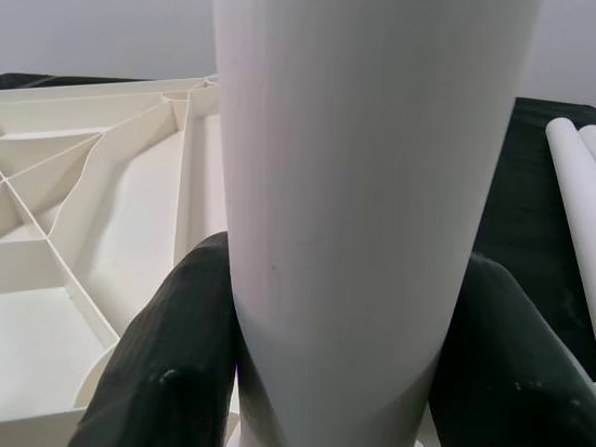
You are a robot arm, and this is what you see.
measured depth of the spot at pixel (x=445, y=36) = 5 centimetres
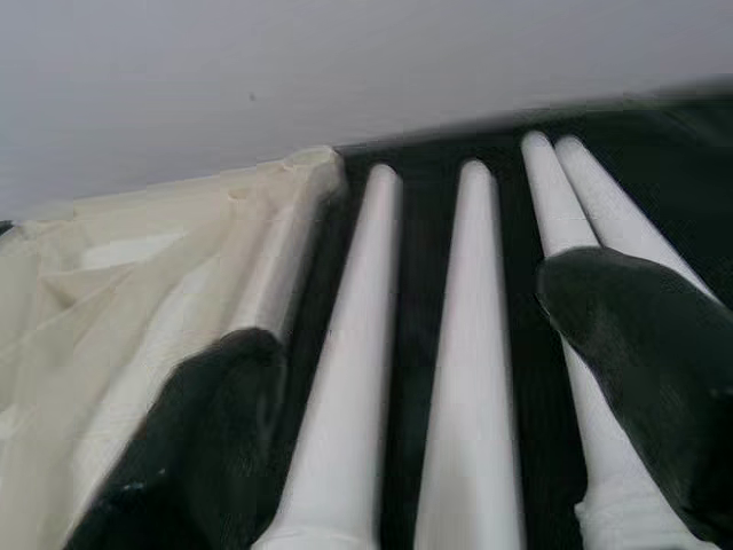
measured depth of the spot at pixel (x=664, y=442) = 7 centimetres
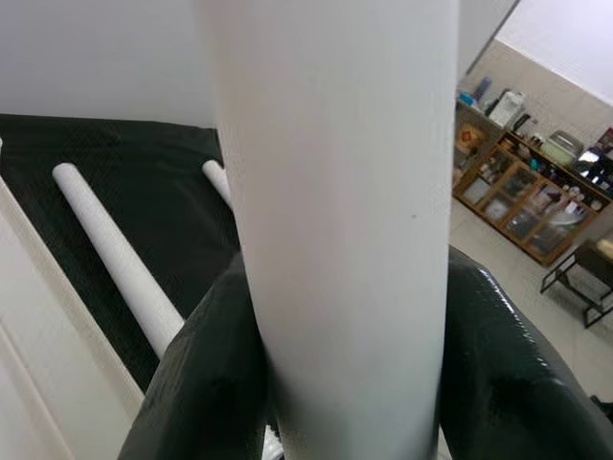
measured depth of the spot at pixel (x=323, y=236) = 5 centimetres
